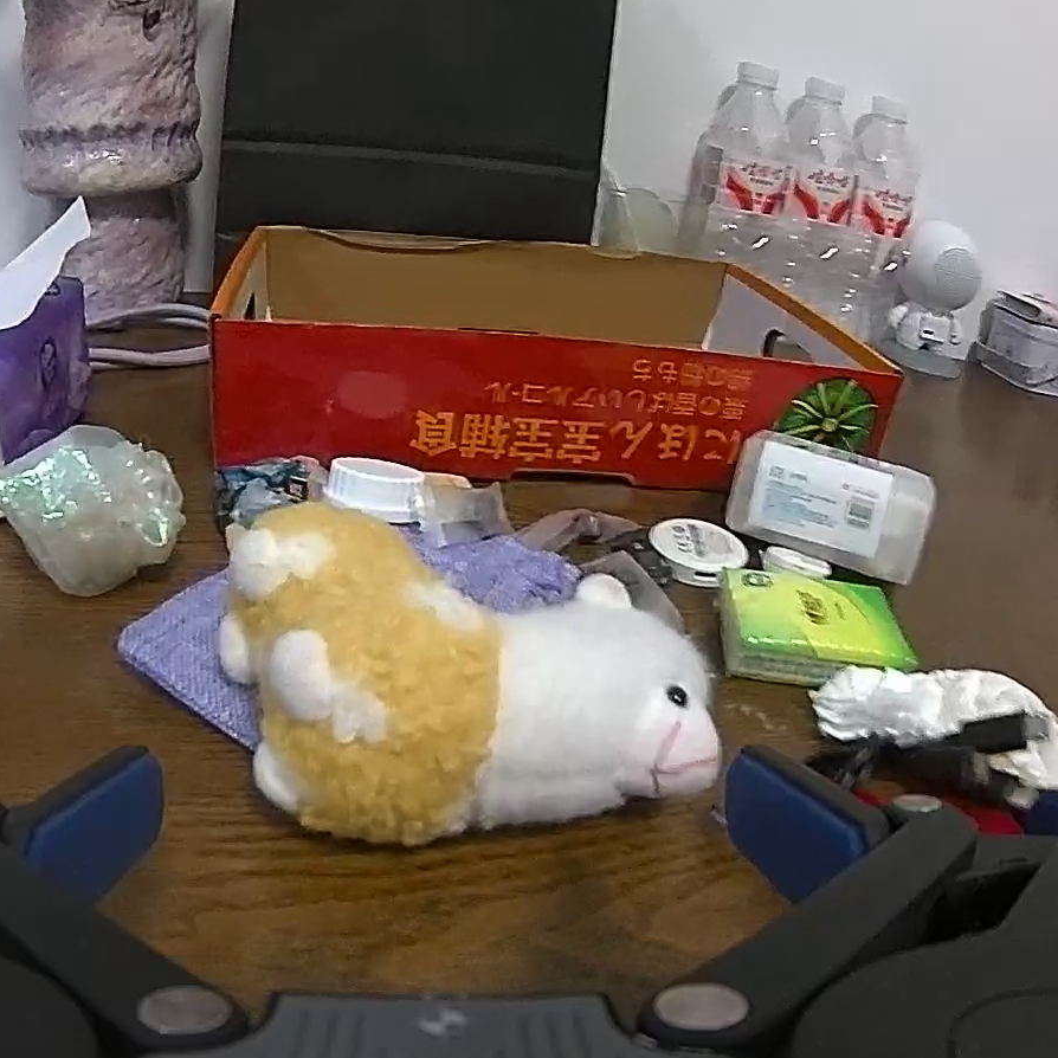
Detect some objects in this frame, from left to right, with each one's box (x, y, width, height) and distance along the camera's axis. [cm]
1. purple cloth: [118, 538, 462, 211], 25.5 cm
2. red cardboard box: [212, 227, 689, 263], 36.7 cm
3. yellow white plush toy: [219, 503, 501, 342], 18.5 cm
4. plastic water bottle: [677, 63, 114, 202], 61.5 cm
5. clear plastic container: [725, 432, 210, 151], 32.4 cm
6. plastic water bottle: [775, 77, 101, 261], 66.3 cm
7. plastic water bottle: [852, 95, 69, 213], 62.2 cm

